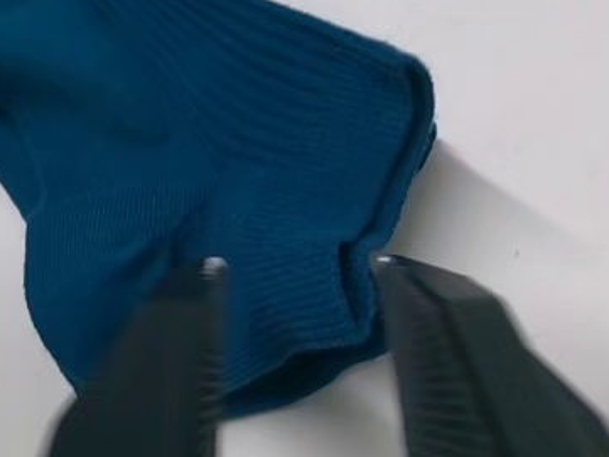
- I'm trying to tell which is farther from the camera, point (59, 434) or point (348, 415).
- Point (348, 415)
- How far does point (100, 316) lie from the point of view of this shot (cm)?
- 14.6 centimeters
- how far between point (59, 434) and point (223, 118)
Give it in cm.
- 11.0 centimeters
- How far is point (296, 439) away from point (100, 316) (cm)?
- 5.1 centimeters
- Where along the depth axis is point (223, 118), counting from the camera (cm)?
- 16.2 centimeters
